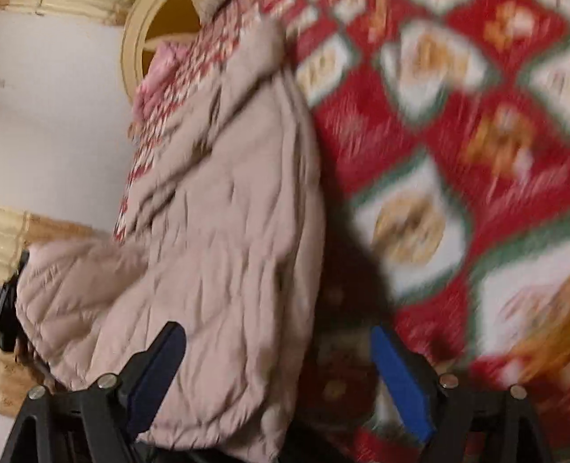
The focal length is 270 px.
**Question:** Give me the depth of the spot at pixel <464, 110>.
**Answer:** Close to 4.5 inches.

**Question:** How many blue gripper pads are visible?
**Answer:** Two

**Question:** what is distance between the bedspread at pixel <483, 127> and the spot at pixel <94, 206>
**Answer:** About 96.4 inches.

**Question:** Range to the bedspread at pixel <483, 127>?
**Answer:** The depth is 4.2 inches.

**Question:** between the spot at pixel <119, 164> and the spot at pixel <94, 206> which is further from camera
**Answer:** I'd go with the spot at pixel <119, 164>.

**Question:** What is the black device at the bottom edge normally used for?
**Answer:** Gripping and picking up objects

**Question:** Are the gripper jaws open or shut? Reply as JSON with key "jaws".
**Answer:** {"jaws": "open"}

